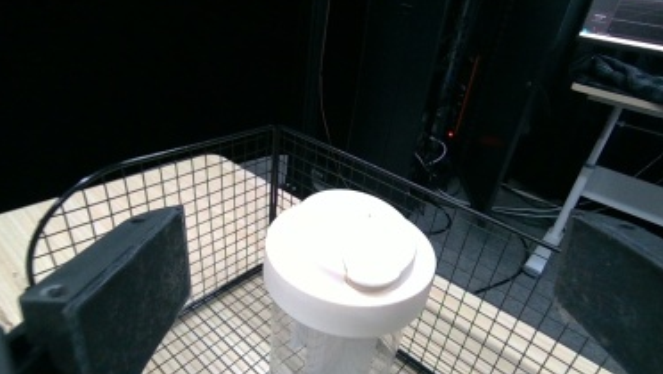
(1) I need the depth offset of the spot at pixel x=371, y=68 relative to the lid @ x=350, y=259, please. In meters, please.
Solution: 1.38
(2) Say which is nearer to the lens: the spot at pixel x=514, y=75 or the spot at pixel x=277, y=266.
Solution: spot at pixel x=277, y=266
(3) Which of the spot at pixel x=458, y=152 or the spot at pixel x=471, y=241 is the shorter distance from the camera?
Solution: spot at pixel x=471, y=241
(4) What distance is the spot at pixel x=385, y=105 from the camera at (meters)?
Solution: 1.58
